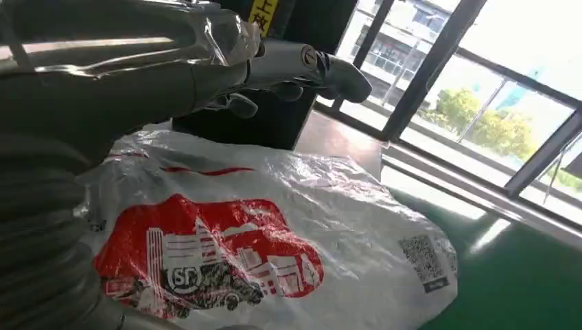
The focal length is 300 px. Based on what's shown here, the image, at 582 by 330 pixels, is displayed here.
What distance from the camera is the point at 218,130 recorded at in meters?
0.304

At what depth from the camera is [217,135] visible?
1.003 ft

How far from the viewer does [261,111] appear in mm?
286

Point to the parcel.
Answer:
[274,234]

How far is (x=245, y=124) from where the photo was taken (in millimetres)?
296
